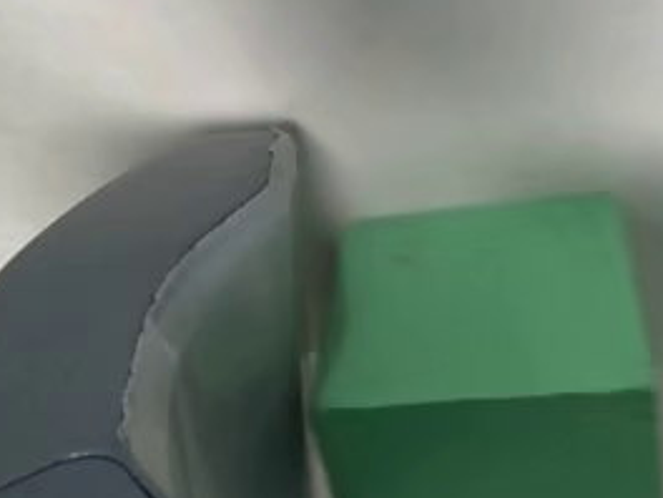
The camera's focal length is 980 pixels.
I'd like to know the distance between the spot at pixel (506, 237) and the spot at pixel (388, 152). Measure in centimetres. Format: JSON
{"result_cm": 2.1}
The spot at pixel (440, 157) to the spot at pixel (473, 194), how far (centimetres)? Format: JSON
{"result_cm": 0.8}
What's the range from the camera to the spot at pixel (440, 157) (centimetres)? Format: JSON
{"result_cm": 14.0}
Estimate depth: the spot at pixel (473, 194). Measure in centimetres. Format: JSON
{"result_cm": 14.3}
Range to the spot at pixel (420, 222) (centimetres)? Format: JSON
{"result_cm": 14.2}
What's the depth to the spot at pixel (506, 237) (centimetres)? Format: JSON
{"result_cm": 13.5}
